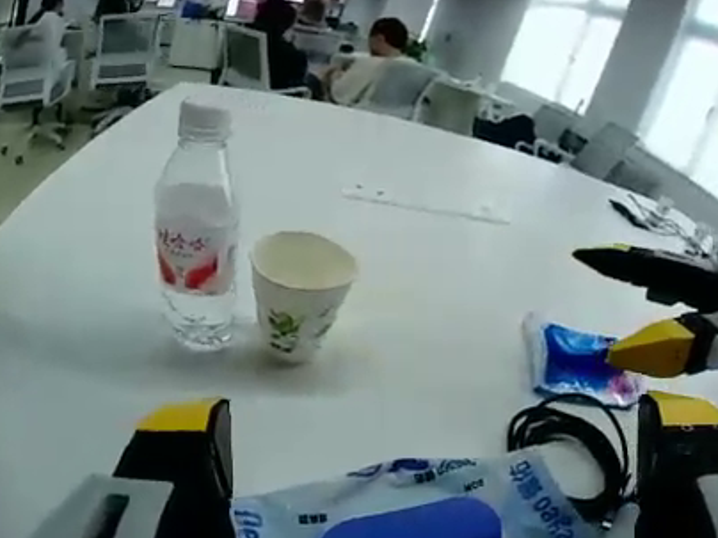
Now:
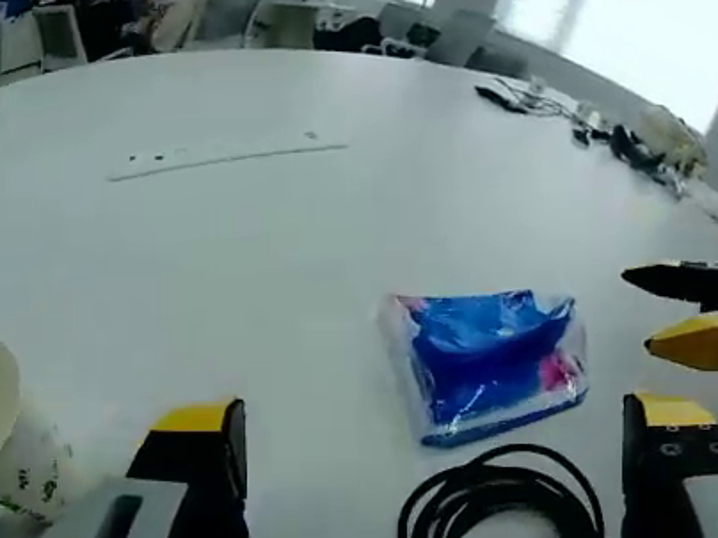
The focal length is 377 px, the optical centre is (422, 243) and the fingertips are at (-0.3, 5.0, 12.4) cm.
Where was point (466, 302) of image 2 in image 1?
[576, 332]
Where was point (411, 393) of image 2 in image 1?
[535, 363]
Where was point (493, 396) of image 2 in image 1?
[579, 383]
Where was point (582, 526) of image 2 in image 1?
[613, 463]
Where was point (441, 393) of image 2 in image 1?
[552, 369]
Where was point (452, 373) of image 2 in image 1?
[561, 360]
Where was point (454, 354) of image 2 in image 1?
[564, 348]
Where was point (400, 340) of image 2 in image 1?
[533, 334]
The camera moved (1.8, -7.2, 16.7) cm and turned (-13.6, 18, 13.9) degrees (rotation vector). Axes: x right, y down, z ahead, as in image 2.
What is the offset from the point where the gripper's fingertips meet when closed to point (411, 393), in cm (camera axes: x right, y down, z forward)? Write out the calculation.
Match in image 1: (535, 363)
Lens distortion: small
Without the rotation = (535, 363) rotated by (13.6, -18, -13.9) degrees = (425, 253)
Shift in y = 253 − 393 = -140 px
Pixels from centre = 253 − 243 = 10 px
Depth = (focal length × move down − pixels from centre × move ahead) ÷ shift = (377 × (-7.2) − 10 × 16.7) ÷ (-140) = (-2714.4 − 167) ÷ (-140) = -2881.4 ÷ (-140) = 20.6 cm
Right of the camera ≈ -0.6 cm
Down from the camera ≈ 8.7 cm
From the fingertips = (right, down, depth) − fingertips = (-0.6, 8.7, 20.6) − (-0.3, 5.0, 12.4) = (-0.3, 3.7, 8.2) cm
Would the fingertips close on that exact spot? no
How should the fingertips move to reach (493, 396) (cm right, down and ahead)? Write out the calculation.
Match in image 1: (579, 383)
Lens distortion: large, but it has little effect on this depth
Without the rotation = (579, 383) rotated by (13.6, -18, -13.9) degrees = (464, 258)
Shift in y = 258 − 396 = -138 px
Pixels from centre = 258 − 243 = 15 px
Depth = (focal length × move down − pixels from centre × move ahead) ÷ shift = (377 × (-7.2) − 15 × 16.7) ÷ (-138) = (-2714.4 − 250.5) ÷ (-138) = -2964.9 ÷ (-138) = 21.5 cm
Right of the camera ≈ 4.3 cm
Down from the camera ≈ 9.4 cm
From the fingertips = (right, down, depth) − fingertips = (4.3, 9.4, 21.5) − (-0.3, 5.0, 12.4) = (4.6, 4.4, 9.1) cm
Would the fingertips close on that exact spot? no
